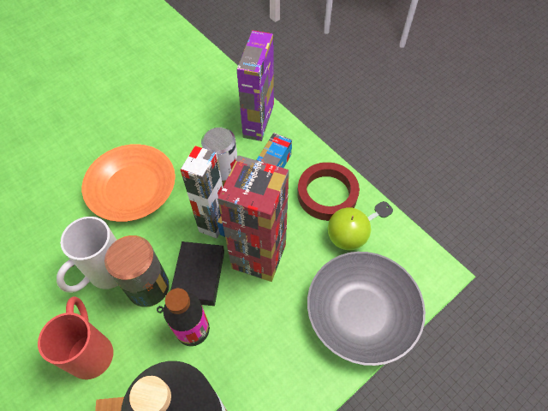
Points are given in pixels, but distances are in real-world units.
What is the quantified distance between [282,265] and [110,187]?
0.339m

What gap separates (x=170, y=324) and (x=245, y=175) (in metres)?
0.220

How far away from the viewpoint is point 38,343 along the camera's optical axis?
1.996ft

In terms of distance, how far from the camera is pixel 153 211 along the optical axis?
0.799 metres

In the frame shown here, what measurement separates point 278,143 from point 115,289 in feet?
1.198

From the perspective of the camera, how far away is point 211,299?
28.25 inches

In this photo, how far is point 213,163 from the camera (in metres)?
0.661

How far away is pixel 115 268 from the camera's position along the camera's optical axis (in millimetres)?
639

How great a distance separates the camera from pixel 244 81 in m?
0.775

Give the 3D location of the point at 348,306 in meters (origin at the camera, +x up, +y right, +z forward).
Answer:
(-0.156, 0.114, 0.733)

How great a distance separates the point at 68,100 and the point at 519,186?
171.3 centimetres

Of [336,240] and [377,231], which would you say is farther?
[377,231]

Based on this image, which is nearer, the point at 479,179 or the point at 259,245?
the point at 259,245

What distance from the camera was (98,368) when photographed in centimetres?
66.6

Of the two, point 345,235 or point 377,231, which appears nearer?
point 345,235

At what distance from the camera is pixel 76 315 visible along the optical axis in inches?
24.68

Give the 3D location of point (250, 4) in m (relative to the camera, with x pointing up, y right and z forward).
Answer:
(1.056, -0.124, 2.506)

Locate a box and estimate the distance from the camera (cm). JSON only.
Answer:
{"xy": [256, 85], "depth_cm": 77.5}
